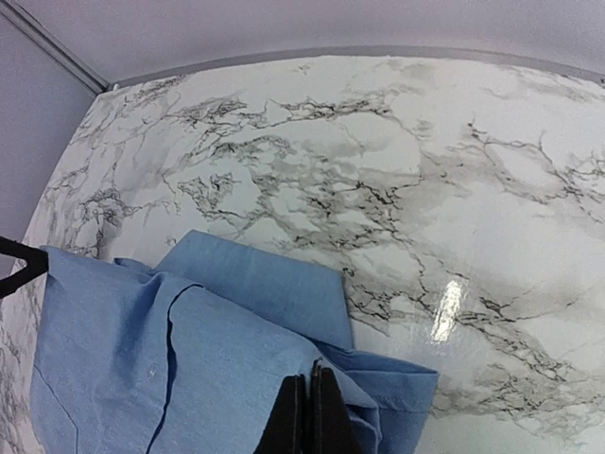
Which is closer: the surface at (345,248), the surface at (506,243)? The surface at (506,243)
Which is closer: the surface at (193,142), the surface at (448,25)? The surface at (448,25)
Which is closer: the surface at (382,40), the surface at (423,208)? The surface at (423,208)
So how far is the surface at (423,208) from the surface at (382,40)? Roughly 0.178 m
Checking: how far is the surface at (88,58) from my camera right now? Roughly 0.492 m
